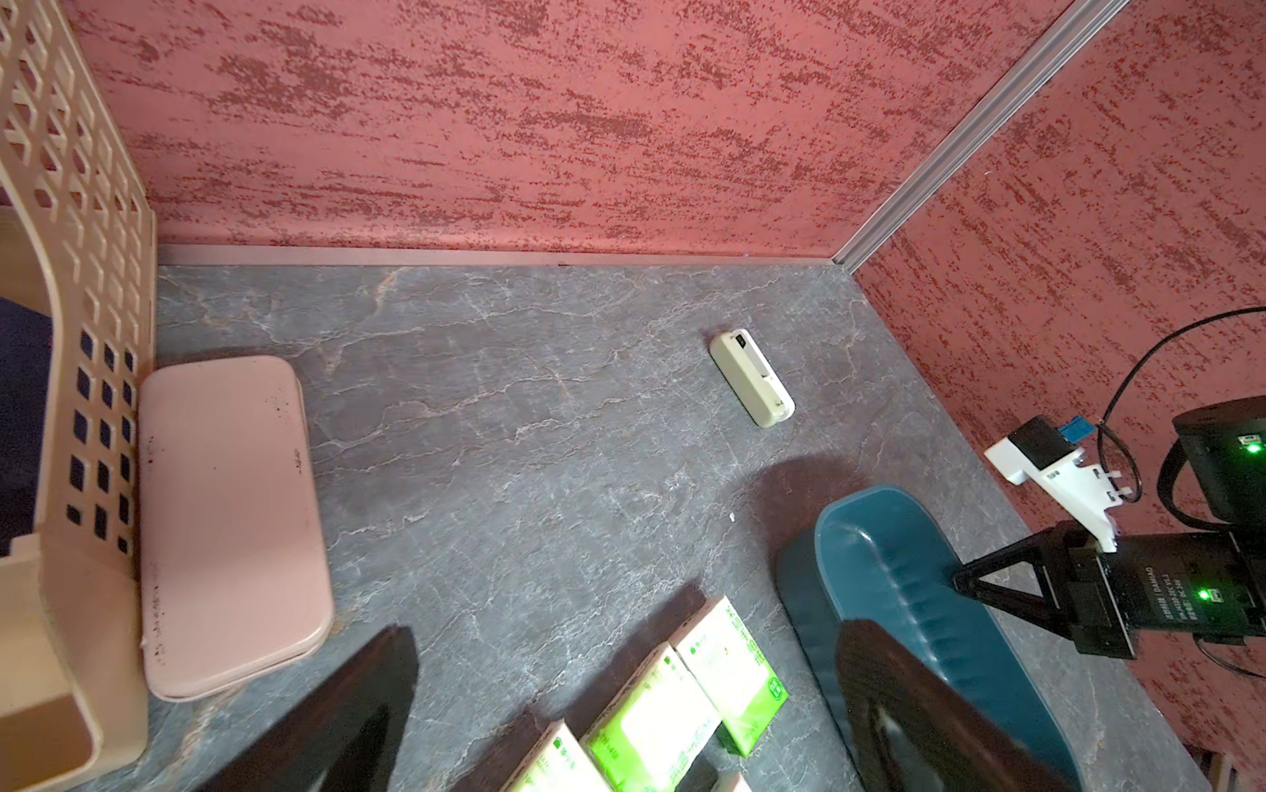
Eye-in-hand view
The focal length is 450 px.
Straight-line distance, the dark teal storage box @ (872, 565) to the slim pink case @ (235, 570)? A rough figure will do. 49 centimeters
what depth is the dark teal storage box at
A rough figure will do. 43 centimeters
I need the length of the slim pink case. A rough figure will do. 16 centimeters
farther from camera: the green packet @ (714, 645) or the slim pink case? The green packet
